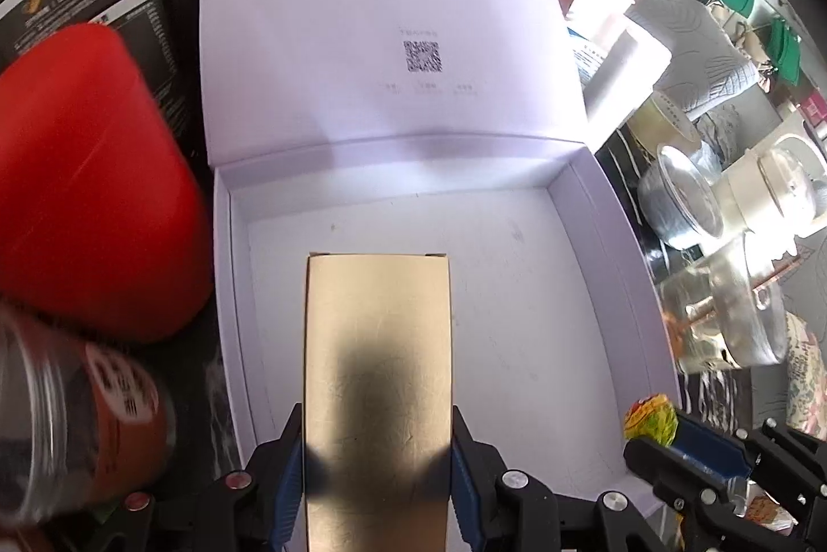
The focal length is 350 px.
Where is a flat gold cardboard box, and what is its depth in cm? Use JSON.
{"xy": [379, 392], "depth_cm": 9.9}
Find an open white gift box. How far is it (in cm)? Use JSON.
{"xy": [589, 301], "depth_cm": 20.5}
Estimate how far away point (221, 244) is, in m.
0.14
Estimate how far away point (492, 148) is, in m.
0.17
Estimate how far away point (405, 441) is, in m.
0.10
